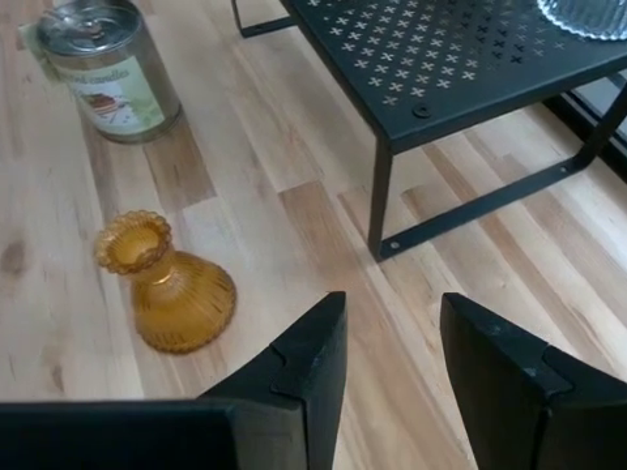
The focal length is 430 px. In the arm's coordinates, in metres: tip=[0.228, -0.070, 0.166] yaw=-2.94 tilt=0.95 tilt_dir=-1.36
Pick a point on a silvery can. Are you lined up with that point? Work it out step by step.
Silvery can: at (105, 72)
Where the gripper would land if it went straight down: (381, 428)
Gap right in the picture: about -0.201 m
Gap up in the picture: about 0.227 m
Picture right, in the arm's axes = (cos(yaw), sin(yaw)) = (cos(-2.94), sin(-2.94)) = (-0.980, -0.200)
Picture up, in the arm's axes = (-sin(yaw), cos(yaw)) = (0.200, -0.980)
Move = gap right * picture right + gap up * picture up = -0.201 * (-0.980, -0.200) + 0.227 * (0.200, -0.980) = (0.242, -0.182) m
Goal = tip + move = (0.228, -0.070) + (0.242, -0.182) = (0.470, -0.252) m
Length of the move = sqrt(0.242^2 + (-0.182)^2) = 0.303 m
Lined up (within 0.02 m)? 0.303 >= 0.02, so no
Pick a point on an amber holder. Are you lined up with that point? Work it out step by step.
Amber holder: at (170, 294)
Where the gripper would land if it went straight down: (381, 428)
Gap right in the picture: about -0.122 m
Gap up in the picture: about 0.063 m
Picture right, in the arm's axes = (cos(yaw), sin(yaw)) = (cos(-2.94), sin(-2.94)) = (-0.980, -0.200)
Picture up, in the arm's axes = (-sin(yaw), cos(yaw)) = (0.200, -0.980)
Move = gap right * picture right + gap up * picture up = -0.122 * (-0.980, -0.200) + 0.063 * (0.200, -0.980) = (0.132, -0.037) m
Goal = tip + move = (0.228, -0.070) + (0.132, -0.037) = (0.360, -0.107) m
Length of the move = sqrt(0.132^2 + (-0.037)^2) = 0.137 m
Lined up (within 0.02 m)? 0.137 >= 0.02, so no
